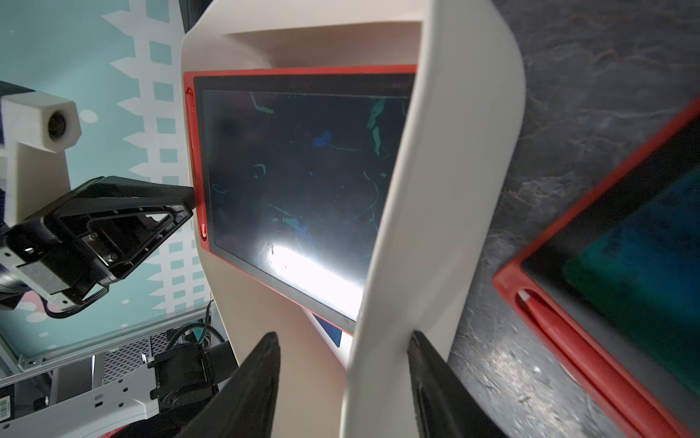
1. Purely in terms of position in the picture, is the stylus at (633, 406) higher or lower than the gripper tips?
The stylus at (633, 406) is lower in the picture.
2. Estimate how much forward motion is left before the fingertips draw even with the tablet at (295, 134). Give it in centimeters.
8.6 centimeters forward.
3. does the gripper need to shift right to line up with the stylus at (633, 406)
Yes
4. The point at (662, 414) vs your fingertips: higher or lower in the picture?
In the picture, the point at (662, 414) appears lower than the fingertips.
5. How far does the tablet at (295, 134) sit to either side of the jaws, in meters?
About 0.030 meters left, I think.
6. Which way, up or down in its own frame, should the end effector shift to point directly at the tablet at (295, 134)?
Move up.
